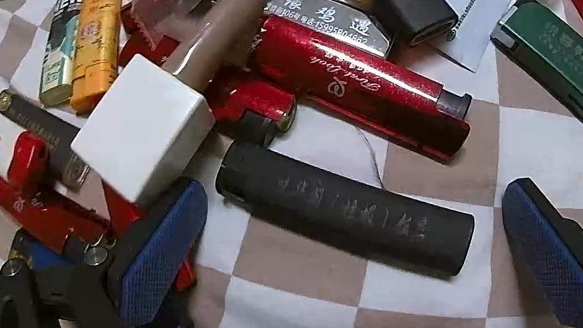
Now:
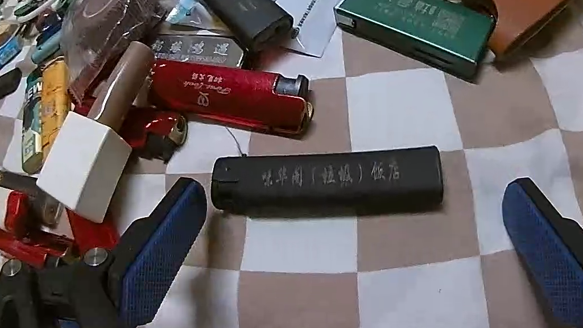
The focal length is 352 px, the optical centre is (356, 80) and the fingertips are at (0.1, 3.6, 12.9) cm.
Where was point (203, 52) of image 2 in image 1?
[334, 21]
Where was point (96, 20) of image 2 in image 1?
out of view
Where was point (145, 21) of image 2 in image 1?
out of view
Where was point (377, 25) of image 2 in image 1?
[541, 58]
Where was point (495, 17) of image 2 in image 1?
out of view
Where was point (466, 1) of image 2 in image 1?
out of view
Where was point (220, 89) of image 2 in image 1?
[365, 82]
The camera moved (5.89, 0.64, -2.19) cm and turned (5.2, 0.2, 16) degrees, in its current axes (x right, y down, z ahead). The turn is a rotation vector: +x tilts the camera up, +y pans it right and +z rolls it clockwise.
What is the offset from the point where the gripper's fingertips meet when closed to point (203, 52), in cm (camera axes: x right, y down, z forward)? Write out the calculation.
Match in image 1: (334, 21)
Lens distortion: too large to triangulate
Depth by eye: about 15.5 cm
Right of the camera: about -7.3 cm
Down from the camera: about -1.3 cm
Offset = (right, down, depth) - fingertips = (-7.3, -1.3, 15.5) - (0.1, 3.6, 12.9) = (-7.4, -4.9, 2.6) cm
Between the fingers? no
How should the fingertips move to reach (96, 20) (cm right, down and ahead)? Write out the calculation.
Match in image 1: out of view, so can't triangulate
Depth by eye: about 14.2 cm
Right of the camera: about -13.3 cm
Down from the camera: about -3.1 cm
Offset = (right, down, depth) - fingertips = (-13.3, -3.1, 14.2) - (0.1, 3.6, 12.9) = (-13.4, -6.7, 1.3) cm
Between the fingers? no
